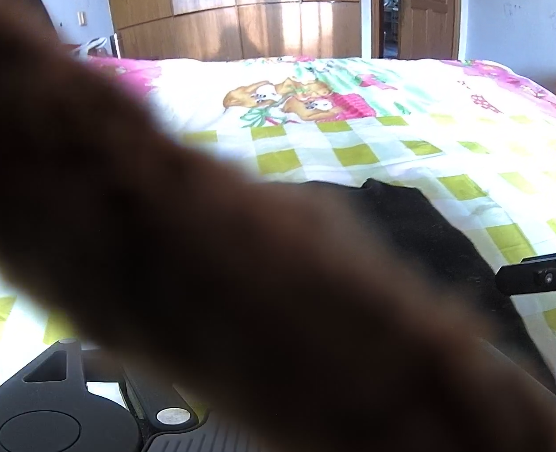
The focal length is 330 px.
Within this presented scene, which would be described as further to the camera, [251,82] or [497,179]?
[251,82]

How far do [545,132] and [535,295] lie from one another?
1.669 feet

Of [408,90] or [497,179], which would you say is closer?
[497,179]

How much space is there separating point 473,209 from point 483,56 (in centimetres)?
299.4

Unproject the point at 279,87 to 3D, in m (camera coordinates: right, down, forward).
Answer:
(0.005, -0.326, 0.734)

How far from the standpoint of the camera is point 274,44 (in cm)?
200.1

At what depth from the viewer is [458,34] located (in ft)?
7.959

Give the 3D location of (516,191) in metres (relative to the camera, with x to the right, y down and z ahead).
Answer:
(0.320, -0.049, 0.358)

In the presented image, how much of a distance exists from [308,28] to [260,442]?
2.353 m

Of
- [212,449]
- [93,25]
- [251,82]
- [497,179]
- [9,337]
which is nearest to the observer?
[212,449]

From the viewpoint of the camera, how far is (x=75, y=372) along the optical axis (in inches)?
2.64

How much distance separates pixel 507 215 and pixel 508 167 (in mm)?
149

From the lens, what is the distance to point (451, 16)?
2301mm

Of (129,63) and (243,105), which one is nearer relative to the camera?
(243,105)

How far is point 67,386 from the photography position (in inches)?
2.37

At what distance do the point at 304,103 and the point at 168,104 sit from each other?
0.325 meters

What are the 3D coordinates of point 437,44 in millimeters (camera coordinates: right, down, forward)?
(1440, -1653, 2407)

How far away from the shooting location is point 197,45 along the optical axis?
195.9 cm

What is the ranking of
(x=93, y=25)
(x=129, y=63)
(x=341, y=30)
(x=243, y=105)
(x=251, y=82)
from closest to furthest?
(x=243, y=105) → (x=251, y=82) → (x=129, y=63) → (x=93, y=25) → (x=341, y=30)

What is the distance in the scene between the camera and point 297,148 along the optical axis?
1.548 feet

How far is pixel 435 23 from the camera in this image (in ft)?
7.492

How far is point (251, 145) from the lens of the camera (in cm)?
48.8

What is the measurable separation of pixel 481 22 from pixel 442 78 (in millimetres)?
2416
